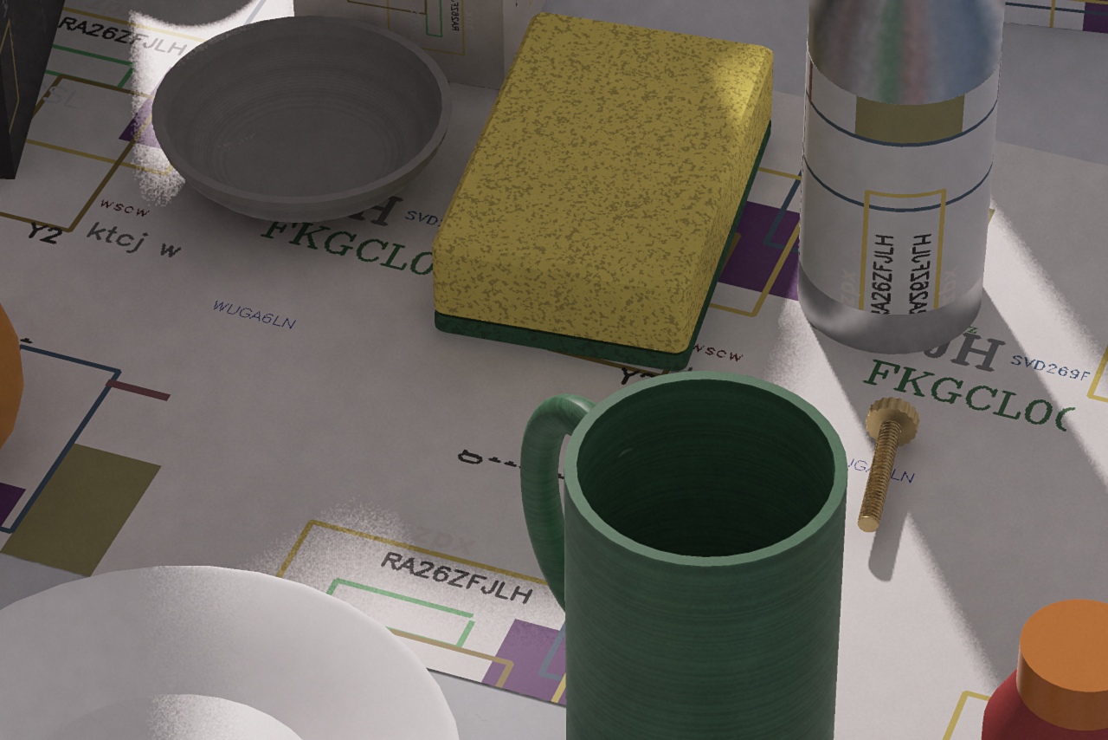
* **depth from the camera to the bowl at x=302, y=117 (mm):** 1268
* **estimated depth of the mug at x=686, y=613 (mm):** 984
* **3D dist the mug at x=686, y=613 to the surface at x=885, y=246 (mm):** 212
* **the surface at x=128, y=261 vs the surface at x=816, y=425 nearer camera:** surface at x=816, y=425
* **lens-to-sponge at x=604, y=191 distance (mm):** 1196
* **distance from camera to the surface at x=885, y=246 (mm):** 1166
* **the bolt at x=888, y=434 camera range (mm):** 1153
